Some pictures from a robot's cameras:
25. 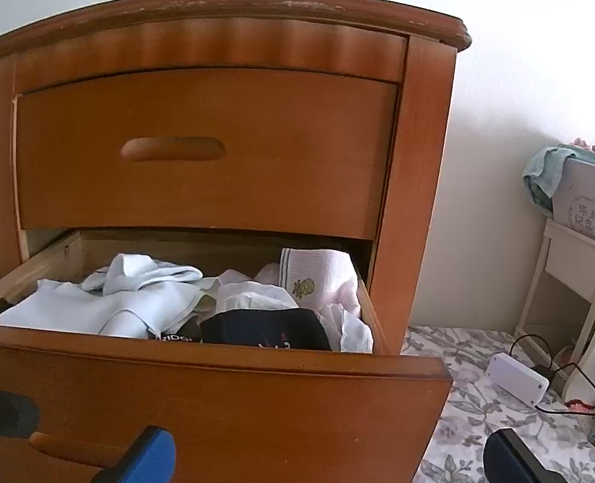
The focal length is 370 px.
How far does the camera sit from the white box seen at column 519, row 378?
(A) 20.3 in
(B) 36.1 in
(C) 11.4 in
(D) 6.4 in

(A) 20.3 in

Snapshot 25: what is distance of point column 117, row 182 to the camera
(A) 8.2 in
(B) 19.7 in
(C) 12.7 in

(C) 12.7 in

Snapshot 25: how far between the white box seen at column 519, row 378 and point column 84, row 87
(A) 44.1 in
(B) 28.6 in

(B) 28.6 in

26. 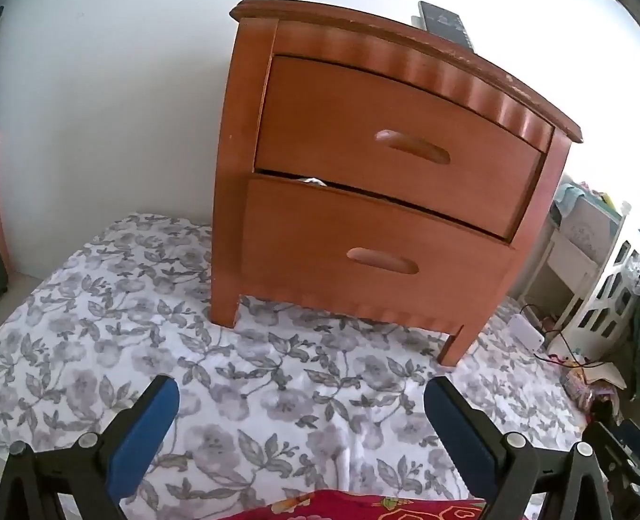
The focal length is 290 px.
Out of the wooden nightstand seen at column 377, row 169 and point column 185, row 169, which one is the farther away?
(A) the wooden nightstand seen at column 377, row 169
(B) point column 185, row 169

(B) point column 185, row 169

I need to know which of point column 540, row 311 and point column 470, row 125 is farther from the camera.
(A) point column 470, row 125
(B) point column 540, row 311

(B) point column 540, row 311

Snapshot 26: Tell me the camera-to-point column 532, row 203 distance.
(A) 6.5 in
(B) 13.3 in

(B) 13.3 in

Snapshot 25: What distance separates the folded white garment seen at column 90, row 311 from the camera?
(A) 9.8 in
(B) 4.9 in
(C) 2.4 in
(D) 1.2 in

(A) 9.8 in

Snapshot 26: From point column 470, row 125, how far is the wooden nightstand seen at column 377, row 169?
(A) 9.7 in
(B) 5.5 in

(B) 5.5 in

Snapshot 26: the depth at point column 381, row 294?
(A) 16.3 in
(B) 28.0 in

(A) 16.3 in

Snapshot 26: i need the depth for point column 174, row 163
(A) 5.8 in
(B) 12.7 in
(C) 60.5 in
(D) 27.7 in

(D) 27.7 in

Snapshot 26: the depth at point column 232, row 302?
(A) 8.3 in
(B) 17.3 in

(B) 17.3 in

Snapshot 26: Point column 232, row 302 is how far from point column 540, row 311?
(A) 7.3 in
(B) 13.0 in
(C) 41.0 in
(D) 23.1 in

(C) 41.0 in

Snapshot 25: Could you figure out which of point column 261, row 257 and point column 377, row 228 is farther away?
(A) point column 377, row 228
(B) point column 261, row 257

(B) point column 261, row 257

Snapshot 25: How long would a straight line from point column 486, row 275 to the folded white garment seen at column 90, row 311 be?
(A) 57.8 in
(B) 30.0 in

(B) 30.0 in

